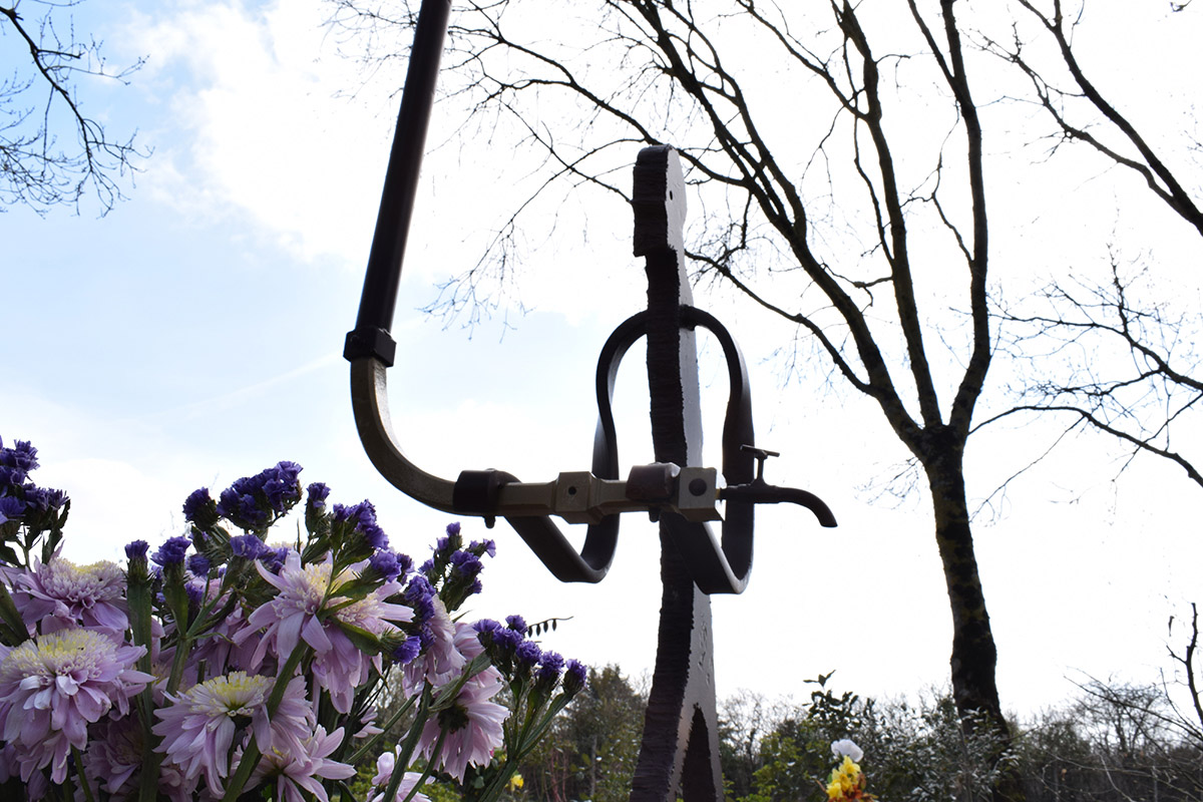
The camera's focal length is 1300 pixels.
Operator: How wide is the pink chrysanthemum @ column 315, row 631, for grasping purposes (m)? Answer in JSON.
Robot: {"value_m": 0.085}
